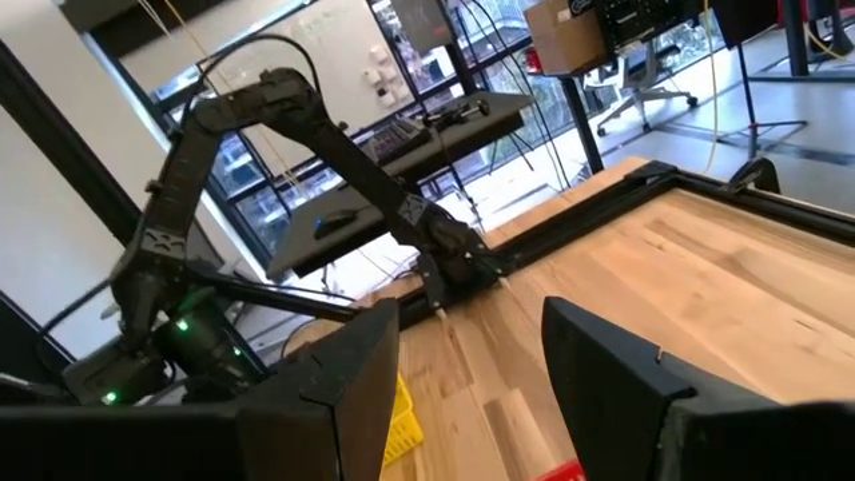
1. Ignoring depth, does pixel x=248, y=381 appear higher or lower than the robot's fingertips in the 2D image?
lower
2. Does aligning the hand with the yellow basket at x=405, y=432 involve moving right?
no
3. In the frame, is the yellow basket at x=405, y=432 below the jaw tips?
yes
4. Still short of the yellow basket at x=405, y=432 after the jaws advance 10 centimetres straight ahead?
yes
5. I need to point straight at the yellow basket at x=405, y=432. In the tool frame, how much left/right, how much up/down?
4.3 centimetres to the left, 29.4 centimetres down
